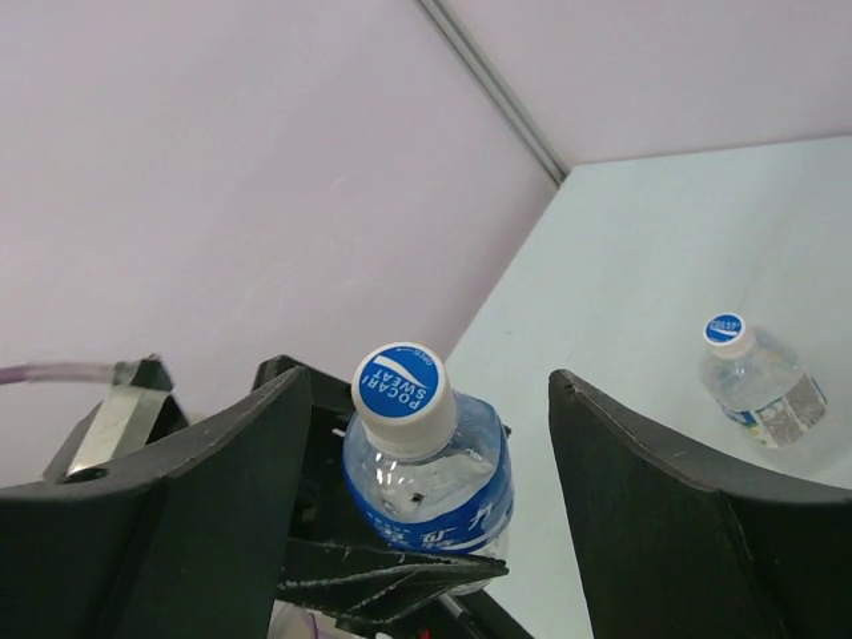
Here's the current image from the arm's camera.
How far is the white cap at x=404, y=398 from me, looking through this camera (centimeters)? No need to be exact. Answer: Close to 16 centimeters.
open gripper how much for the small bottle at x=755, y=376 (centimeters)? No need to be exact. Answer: Best guess: 6 centimeters.
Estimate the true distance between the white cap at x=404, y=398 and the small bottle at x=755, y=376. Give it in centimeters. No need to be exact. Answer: Around 33 centimeters.
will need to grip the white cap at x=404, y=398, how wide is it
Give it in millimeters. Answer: 28 millimeters or so.
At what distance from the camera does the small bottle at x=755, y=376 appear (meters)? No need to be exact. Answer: 0.38 meters.
